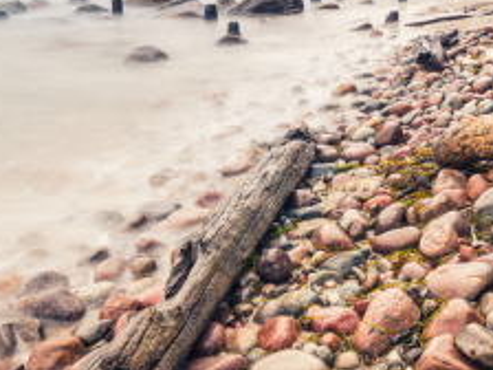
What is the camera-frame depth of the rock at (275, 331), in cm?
242.4
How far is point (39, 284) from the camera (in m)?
3.395
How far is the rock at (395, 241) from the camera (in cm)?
289.1
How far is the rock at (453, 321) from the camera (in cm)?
206.8
